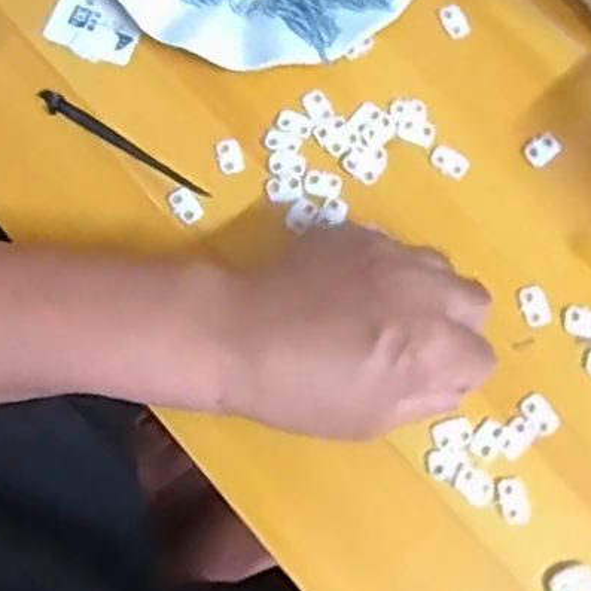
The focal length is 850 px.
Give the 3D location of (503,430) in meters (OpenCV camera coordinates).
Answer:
(0.098, 0.063, 0.424)

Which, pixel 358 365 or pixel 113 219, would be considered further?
pixel 113 219

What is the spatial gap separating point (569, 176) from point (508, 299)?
0.246ft

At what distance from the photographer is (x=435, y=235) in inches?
17.28

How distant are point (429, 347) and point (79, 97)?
0.741ft

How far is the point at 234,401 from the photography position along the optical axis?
350 millimetres

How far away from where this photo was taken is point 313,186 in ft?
1.433

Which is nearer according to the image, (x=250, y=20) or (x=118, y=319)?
(x=118, y=319)

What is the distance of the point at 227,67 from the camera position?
0.431 m

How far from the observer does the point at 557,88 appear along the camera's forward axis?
1.509 ft

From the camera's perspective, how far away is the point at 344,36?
1.426 feet

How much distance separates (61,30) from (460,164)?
22.5cm

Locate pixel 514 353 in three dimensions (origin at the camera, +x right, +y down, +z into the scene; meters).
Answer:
(0.107, 0.027, 0.434)

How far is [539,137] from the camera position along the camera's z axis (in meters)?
0.449

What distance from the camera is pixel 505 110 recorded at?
1.492ft

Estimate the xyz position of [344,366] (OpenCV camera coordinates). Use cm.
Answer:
(1.9, 2.7, 34.1)

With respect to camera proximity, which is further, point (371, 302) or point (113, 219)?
point (113, 219)

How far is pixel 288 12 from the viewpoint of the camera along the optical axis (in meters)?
0.443

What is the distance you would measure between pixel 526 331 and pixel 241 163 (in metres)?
0.165

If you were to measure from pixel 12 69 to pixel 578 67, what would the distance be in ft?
1.005

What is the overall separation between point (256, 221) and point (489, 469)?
0.531 feet
